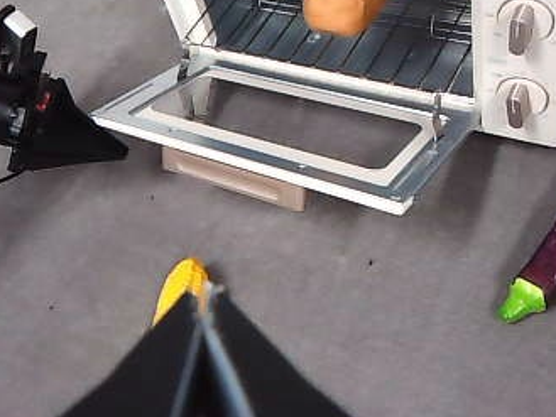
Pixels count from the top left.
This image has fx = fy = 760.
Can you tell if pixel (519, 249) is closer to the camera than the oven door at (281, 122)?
yes

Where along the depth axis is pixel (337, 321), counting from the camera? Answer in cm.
about 59.4 centimetres

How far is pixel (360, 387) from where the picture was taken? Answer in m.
about 0.560 metres

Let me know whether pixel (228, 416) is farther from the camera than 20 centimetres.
no

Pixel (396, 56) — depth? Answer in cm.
about 65.8 centimetres

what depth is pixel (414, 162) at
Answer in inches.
about 23.2 inches

